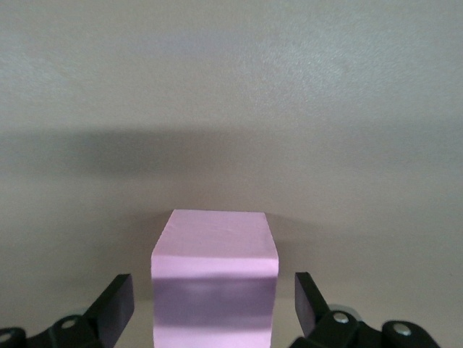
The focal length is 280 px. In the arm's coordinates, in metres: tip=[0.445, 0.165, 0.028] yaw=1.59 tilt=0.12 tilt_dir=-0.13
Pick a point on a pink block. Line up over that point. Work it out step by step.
Pink block: at (214, 259)
Spot straight below the gripper: (214, 277)
Offset right in the image ≈ 0.003 m
Offset up in the image ≈ 0.028 m
Image right, in the arm's axes = (cos(yaw), sin(yaw)) = (cos(1.59), sin(1.59)) = (-0.019, 1.000)
Image up, in the arm's axes = (-sin(yaw), cos(yaw)) = (-1.000, -0.019)
Move = offset right × image right + offset up × image up = 0.003 × (-0.019, 1.000) + 0.028 × (-1.000, -0.019) = (-0.028, 0.002) m
Goal = tip + move = (0.445, 0.165) + (-0.028, 0.002) = (0.417, 0.167) m
Distance to move = √((-0.028)² + 0.002²) = 0.028 m
Lined up before the move (within 0.02 m)? 0.028 ≥ 0.02, so no
